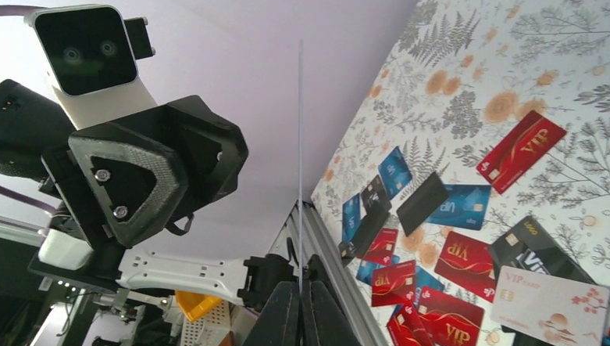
how much further is point <426, 280> than point <105, 67> from the cam
Measure in inches. 9
quick check: point <253, 58> or point <479, 64> closer to cam? point <479, 64>
How far back from the lens is point <486, 189> (inches)? 15
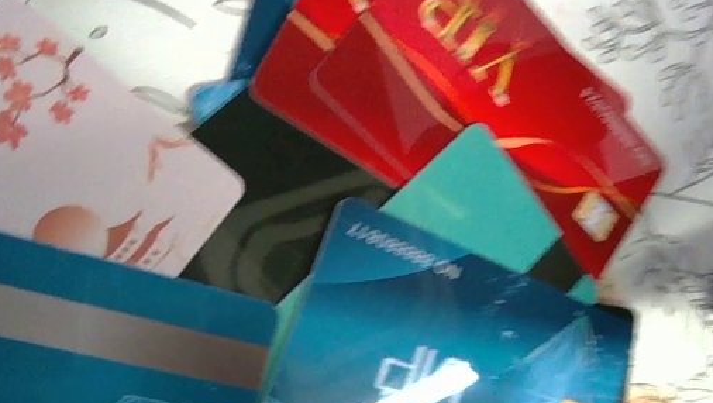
how much further is point <696, 243> than point <505, 355> from the cam
Measure in inches. 1
quick check: point <510, 268> or point <6, 383> closer to cam? point <6, 383>
How far back from the lens is point <684, 360> (inches)? 6
